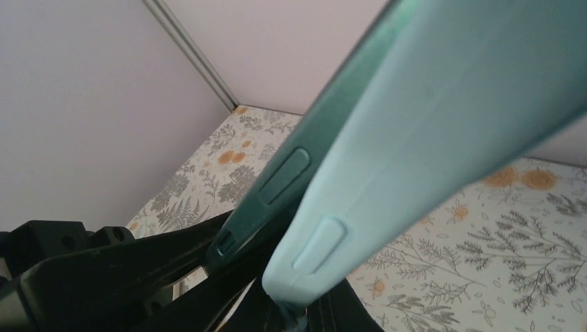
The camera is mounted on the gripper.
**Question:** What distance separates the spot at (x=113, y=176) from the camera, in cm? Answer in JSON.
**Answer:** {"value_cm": 67.4}

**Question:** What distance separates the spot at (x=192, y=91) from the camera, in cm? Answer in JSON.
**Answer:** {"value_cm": 74.8}

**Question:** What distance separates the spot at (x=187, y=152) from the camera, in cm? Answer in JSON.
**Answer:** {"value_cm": 77.8}

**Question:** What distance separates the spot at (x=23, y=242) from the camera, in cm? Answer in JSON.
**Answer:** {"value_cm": 11.8}

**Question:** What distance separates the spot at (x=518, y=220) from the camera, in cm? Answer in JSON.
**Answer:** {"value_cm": 31.5}

